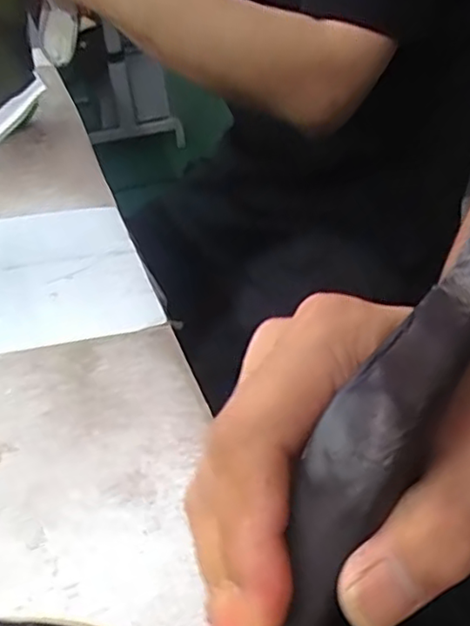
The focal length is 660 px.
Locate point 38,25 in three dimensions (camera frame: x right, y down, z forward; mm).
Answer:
(-193, -281, 700)

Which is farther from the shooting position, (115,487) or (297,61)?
(297,61)

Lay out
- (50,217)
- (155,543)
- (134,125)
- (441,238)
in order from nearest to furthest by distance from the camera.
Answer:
(155,543) → (50,217) → (441,238) → (134,125)

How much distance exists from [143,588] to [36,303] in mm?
228

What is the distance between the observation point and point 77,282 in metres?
0.45

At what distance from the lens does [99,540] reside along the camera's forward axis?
0.28 metres

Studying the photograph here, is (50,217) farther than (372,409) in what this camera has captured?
Yes

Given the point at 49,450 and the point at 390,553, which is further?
the point at 49,450

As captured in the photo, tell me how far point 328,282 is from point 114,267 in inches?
14.76

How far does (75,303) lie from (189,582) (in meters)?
0.22

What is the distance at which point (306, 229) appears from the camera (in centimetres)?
76.8

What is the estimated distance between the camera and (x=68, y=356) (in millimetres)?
389

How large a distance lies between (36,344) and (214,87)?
0.30 metres

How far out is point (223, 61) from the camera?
1.912ft

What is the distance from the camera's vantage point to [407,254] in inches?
31.80

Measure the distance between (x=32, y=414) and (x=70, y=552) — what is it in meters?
0.09

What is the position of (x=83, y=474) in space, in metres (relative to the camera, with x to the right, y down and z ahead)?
(-0.073, 0.078, 0.314)

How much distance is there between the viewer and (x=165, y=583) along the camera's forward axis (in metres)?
0.27

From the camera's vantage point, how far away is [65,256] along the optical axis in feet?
1.57

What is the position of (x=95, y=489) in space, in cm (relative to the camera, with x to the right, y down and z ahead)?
(-6.6, 8.4, 30.7)

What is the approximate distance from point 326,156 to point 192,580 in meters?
0.54

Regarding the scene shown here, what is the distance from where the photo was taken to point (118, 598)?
0.26 meters

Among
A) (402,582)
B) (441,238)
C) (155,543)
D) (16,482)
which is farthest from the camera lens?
(441,238)
